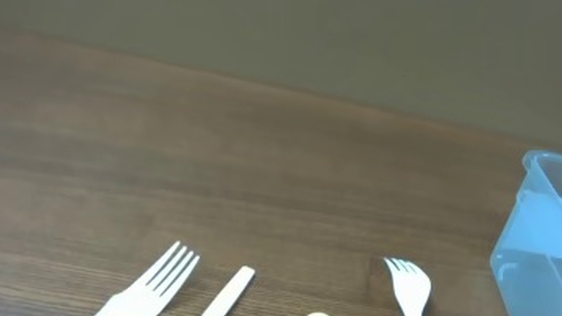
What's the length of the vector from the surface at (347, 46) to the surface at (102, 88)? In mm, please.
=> 267 mm
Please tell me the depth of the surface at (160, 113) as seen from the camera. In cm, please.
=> 50.4 cm
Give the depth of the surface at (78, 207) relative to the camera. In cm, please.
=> 36.8 cm
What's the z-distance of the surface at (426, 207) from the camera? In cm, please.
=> 45.5 cm
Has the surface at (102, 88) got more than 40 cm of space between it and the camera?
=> yes
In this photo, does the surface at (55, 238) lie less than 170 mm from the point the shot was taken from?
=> no
